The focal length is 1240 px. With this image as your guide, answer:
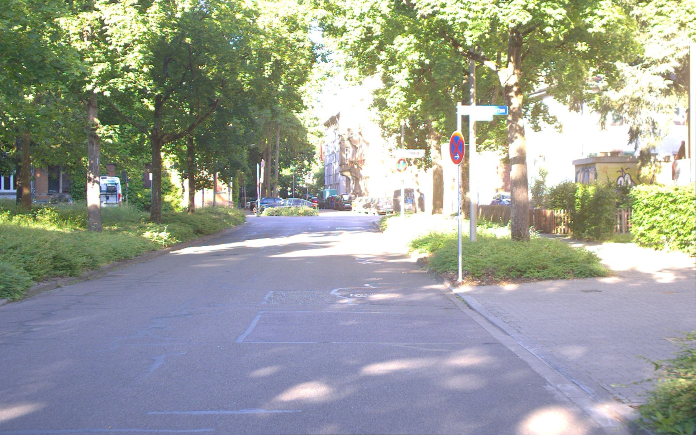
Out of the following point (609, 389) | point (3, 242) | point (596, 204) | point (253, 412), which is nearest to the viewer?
point (253, 412)

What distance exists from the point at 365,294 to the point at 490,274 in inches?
122

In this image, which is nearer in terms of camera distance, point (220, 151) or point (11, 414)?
point (11, 414)

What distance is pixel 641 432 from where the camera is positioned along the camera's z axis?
790 centimetres

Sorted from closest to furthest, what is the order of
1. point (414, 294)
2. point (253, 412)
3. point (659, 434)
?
1. point (659, 434)
2. point (253, 412)
3. point (414, 294)

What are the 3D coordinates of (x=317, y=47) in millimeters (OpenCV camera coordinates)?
(-985, -5629, 42471)

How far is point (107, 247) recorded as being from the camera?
28620 mm

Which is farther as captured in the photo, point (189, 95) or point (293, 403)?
point (189, 95)

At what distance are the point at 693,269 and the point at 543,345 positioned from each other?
1114cm

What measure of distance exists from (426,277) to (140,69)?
16.0 metres

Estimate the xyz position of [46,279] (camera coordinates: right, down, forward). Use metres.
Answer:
(-5.31, 1.17, 22.02)

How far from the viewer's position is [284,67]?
4719cm

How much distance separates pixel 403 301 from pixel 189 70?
26573mm

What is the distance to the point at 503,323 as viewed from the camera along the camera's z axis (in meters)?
15.6

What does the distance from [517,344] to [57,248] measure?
12.0m

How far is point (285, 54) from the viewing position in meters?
40.6

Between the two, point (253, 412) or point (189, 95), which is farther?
point (189, 95)

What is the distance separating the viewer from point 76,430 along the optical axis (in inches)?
323

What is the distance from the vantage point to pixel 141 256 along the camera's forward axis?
1217 inches

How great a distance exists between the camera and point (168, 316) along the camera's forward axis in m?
16.2

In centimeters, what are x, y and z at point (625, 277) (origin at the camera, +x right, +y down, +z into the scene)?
(495, 113, 2200)

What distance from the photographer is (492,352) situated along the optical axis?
1243 cm

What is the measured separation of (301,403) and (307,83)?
1612 inches
